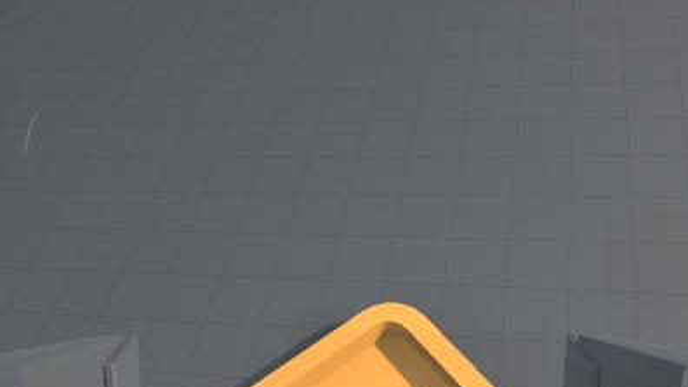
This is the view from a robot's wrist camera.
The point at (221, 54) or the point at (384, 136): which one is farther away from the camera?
point at (221, 54)

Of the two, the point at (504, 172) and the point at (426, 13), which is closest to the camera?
point at (504, 172)

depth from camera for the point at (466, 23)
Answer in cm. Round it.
40

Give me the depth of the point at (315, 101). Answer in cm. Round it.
38

